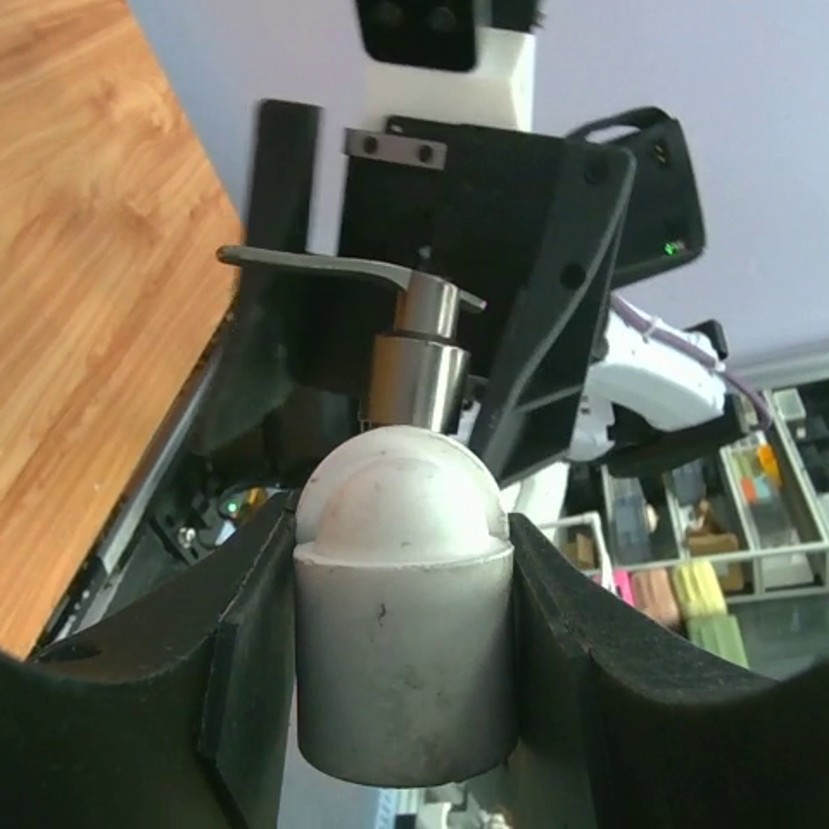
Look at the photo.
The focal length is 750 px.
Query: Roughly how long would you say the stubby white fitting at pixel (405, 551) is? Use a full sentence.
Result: The actual length of the stubby white fitting at pixel (405, 551) is close to 5.4 centimeters.
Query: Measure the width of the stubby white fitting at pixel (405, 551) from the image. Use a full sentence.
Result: The width of the stubby white fitting at pixel (405, 551) is 3.1 centimeters.
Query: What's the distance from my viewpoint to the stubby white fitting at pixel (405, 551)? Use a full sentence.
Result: The stubby white fitting at pixel (405, 551) is at a depth of 10.6 centimeters.
